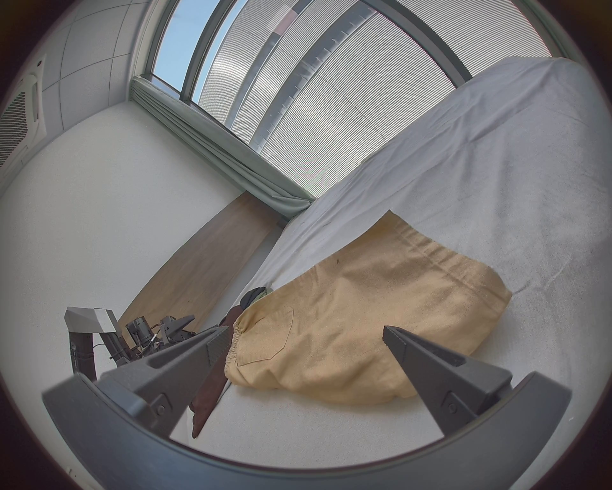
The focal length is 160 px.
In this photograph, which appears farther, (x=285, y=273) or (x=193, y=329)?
(x=193, y=329)

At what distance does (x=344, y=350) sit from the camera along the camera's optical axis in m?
0.15

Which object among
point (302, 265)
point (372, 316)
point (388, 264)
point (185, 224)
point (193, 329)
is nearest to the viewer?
point (372, 316)

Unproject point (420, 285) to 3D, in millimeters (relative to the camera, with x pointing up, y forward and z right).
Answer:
(-42, 149, 122)

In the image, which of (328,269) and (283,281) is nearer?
(328,269)

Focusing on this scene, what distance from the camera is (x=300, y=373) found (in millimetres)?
169

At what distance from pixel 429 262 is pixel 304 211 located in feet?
3.67

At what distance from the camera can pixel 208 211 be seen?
1.12 m

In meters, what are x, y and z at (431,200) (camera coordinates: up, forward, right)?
(0.076, 0.232, 0.212)

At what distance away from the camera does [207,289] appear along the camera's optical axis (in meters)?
0.88

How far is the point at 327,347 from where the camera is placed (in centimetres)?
17.6

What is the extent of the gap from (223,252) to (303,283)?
0.88 metres

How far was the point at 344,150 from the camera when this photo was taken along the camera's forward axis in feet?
3.31

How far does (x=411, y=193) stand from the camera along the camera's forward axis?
0.29 metres

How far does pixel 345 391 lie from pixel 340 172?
1222mm

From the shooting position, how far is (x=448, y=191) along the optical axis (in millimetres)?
205

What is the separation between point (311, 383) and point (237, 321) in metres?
0.32

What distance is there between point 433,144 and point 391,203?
9.30 inches

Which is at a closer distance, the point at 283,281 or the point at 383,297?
the point at 383,297

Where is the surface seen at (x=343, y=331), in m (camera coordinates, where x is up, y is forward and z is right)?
(-0.099, 0.174, 0.044)

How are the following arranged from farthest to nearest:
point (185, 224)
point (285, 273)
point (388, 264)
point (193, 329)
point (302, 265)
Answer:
point (185, 224), point (193, 329), point (285, 273), point (302, 265), point (388, 264)

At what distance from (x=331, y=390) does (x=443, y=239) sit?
0.707 feet

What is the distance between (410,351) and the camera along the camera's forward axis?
61mm
